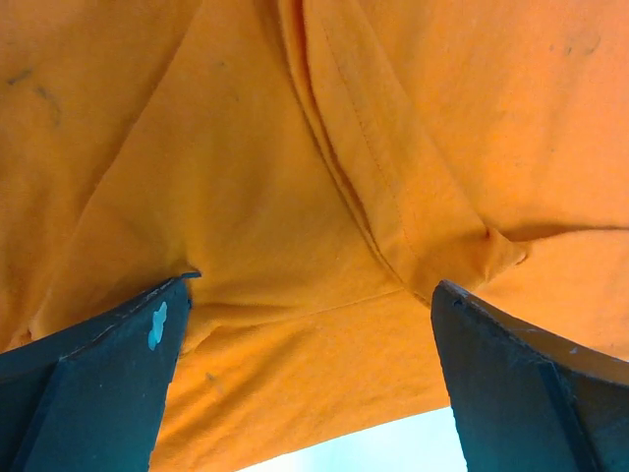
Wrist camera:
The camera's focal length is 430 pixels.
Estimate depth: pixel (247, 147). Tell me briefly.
Estimated at 13.7 cm.
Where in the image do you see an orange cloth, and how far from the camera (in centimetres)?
(273, 177), 14.5 cm
